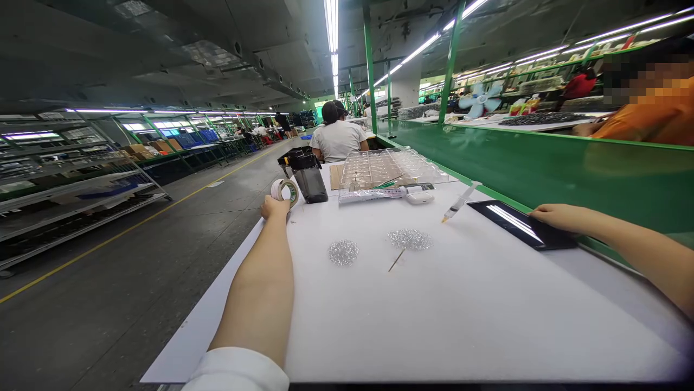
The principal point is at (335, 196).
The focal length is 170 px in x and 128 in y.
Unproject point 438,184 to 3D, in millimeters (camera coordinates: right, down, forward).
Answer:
(310, -46, 515)

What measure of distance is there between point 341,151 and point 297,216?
3.441 ft

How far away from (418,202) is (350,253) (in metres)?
0.23

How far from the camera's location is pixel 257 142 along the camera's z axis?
7146mm

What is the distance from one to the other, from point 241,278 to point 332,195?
38.6 centimetres

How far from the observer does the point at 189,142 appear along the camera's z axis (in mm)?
5760

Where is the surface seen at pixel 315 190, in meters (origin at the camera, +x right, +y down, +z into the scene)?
(-0.058, -0.021, 0.505)

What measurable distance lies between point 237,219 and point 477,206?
2.17 metres

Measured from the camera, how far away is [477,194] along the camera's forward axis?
417mm

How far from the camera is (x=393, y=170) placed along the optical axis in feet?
2.08

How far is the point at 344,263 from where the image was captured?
0.27 metres

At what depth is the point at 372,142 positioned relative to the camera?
5.822 feet

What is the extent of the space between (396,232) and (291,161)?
1.088ft

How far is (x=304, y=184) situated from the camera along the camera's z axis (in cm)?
49.0

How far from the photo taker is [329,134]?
129.3 centimetres

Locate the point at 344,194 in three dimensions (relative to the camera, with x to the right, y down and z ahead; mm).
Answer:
(25, -7, 452)

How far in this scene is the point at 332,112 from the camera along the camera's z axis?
126.9 cm

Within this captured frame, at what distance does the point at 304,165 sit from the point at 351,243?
286 millimetres
